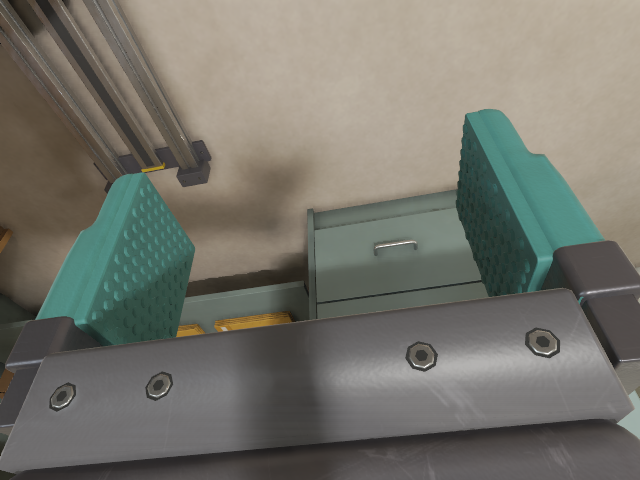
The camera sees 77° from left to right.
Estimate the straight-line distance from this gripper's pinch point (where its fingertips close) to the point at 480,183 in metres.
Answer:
0.052

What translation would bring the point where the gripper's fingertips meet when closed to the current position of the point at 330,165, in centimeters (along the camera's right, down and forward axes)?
(3.2, -18.4, 94.5)

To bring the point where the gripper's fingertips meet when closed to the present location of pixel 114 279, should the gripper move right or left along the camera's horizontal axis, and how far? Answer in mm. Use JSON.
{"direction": "left", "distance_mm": 48}

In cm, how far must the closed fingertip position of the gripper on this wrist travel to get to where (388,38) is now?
82.0

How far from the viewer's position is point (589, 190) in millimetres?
1180

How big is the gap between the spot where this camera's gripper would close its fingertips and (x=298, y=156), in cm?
94.2

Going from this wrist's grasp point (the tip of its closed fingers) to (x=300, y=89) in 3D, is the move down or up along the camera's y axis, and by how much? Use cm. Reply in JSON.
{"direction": "up", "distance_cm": 32.6}

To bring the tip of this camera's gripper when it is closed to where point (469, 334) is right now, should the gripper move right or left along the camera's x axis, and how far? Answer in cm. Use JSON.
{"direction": "right", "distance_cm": 2.7}

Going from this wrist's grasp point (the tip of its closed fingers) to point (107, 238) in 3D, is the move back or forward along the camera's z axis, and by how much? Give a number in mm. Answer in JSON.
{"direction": "back", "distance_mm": 26}

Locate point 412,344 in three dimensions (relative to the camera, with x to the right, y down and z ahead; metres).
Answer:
(0.015, 0.016, 0.063)

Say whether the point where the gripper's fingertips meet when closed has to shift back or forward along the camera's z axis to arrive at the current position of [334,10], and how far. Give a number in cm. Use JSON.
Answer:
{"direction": "forward", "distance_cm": 65.5}

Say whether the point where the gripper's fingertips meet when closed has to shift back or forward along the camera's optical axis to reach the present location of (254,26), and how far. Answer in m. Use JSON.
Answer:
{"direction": "forward", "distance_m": 0.672}

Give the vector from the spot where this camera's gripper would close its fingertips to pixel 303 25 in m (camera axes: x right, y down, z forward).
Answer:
(-0.030, -0.416, 0.674)

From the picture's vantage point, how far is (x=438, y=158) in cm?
107.1

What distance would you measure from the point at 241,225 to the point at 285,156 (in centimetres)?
30.2

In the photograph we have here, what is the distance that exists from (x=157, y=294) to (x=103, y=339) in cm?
2.6

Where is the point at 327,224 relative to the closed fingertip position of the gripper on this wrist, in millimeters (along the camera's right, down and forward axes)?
(25, -29, 1036)

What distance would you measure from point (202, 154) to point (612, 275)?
103.6cm

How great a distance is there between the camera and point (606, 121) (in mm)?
1001

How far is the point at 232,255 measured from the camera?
1351 mm
